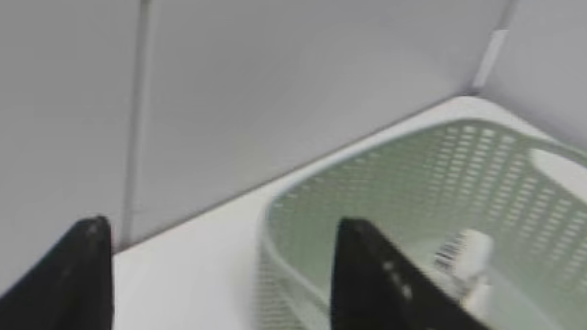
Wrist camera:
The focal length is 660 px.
- does the tool need to go right to center on the waste paper at pixel 464,258
Write 1 for yes and 0 for no.
= 1
- how far forward must the claw go to be level with the basket at pixel 396,180
(Unit: centimetres)
= 26.9
- What is the remaining forward travel for the fingers to reach the waste paper at pixel 464,258? (Unit: centimetres)
= 24.8
- Is the basket at pixel 396,180 further left than the gripper is? Write 1 for yes and 0 for no.
= 0
